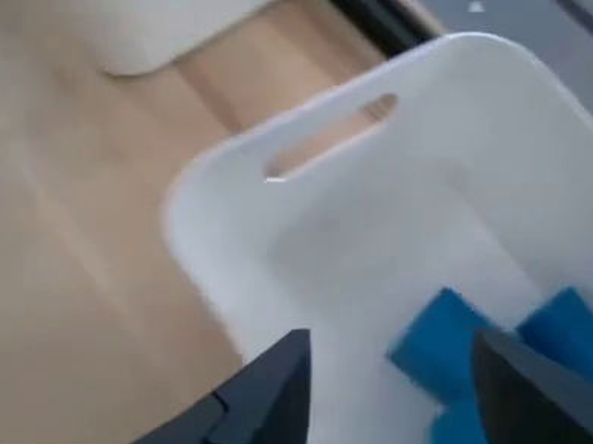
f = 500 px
<question>How far left/right must the TCP travel to sit in line with the white bin at 487,200? Roughly is fine. Use a full sentence.</question>
<answer>Compared with the fingertips, the white bin at 487,200 sits off to the side by 2 in to the right.</answer>
<question>What left-right shift would put the TCP in line with the blue block at 561,331? Roughly is fine. Use a full sentence.</question>
<answer>The lateral shift required before the jaws line up with the blue block at 561,331 is 3 in to the right.</answer>
<question>Along the gripper's forward direction, how far do the fingertips have left to the white bin at 487,200? Roughly is fine. Use a full sentence.</question>
<answer>Projected onto the approach axis, the distance from the fingertips to the white bin at 487,200 comes to 5 in.</answer>
<question>I want to know how far the blue block at 561,331 is from the camera. Roughly is fine. Use a full sentence.</question>
<answer>The range from the camera to the blue block at 561,331 is 8 in.</answer>
